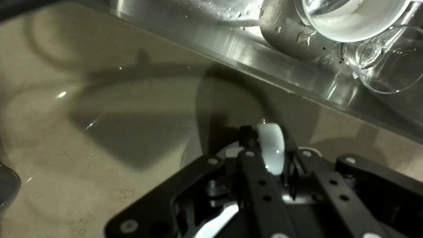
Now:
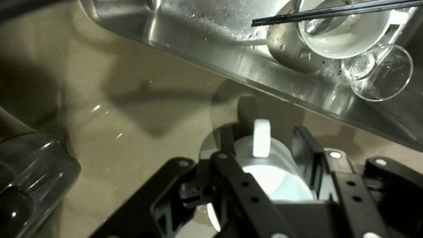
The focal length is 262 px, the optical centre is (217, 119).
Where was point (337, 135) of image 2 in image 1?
[355, 136]
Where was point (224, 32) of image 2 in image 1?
[209, 9]
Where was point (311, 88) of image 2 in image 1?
[309, 77]
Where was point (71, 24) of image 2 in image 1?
out of view
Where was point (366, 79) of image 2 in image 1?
[372, 68]
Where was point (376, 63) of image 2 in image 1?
[383, 49]
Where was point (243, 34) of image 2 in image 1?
[231, 12]
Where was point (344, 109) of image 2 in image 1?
[346, 101]
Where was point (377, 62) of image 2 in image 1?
[385, 48]
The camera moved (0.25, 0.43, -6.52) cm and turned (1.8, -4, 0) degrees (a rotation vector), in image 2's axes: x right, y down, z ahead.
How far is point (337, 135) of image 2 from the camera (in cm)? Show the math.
Match in image 1: (355, 136)
Lens distortion: small
Without the rotation = (355, 136) rotated by (-1.8, 4, 0) degrees = (380, 145)
Shift in x = 380 - 337 = 43 px
Pixels from centre = 380 - 217 = 163 px
Depth = (focal length * move right - pixels from centre * move ahead) / shift = (262 * 0.25 - 163 * (-6.52)) / 43 = (65.5 - (-1062.76)) / 43 = 1128.26 / 43 = 26.2 cm
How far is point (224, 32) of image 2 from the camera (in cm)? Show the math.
Match in image 1: (209, 9)
Lens distortion: small
Without the rotation = (209, 9) rotated by (-1.8, 4, 0) degrees = (227, 19)
Shift in y = 19 - 32 = -13 px
Pixels from centre = 19 - 119 = -100 px
Depth = (focal length * move down - pixels from centre * move ahead) / shift = (262 * 0.43 - (-100) * (-6.52)) / (-13) = (112.66 - 652) / (-13) = -539.34 / (-13) = 41.5 cm
